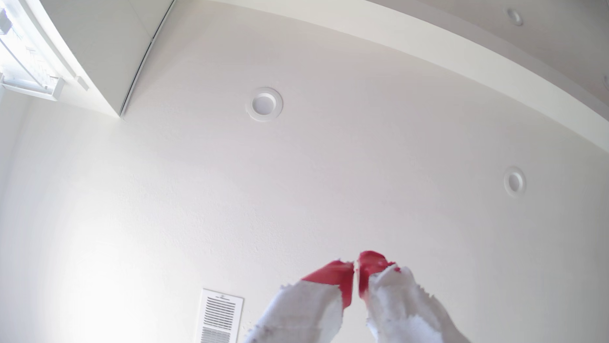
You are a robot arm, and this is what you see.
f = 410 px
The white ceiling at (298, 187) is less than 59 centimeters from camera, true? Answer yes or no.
No.
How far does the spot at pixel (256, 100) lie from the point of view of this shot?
About 93.7 centimeters.
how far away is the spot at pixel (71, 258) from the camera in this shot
About 81.4 centimeters.
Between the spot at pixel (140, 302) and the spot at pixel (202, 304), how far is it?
About 15.4 centimeters.
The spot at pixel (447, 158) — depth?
About 94.9 centimeters.
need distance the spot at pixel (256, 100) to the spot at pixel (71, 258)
About 61.7 centimeters.
